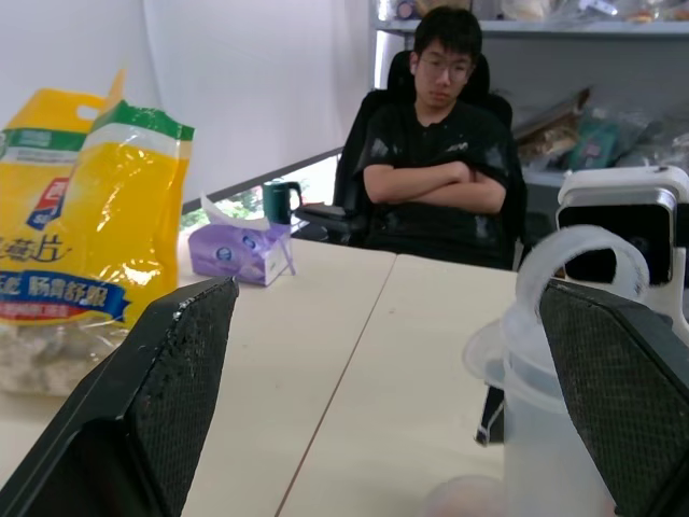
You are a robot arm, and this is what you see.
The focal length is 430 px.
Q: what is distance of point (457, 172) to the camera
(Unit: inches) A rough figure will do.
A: Around 45 inches.
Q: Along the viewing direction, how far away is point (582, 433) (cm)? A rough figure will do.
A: Around 8 centimeters.
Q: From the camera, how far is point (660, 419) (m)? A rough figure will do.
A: Around 0.06 meters.
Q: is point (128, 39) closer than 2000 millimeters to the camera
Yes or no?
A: Yes.
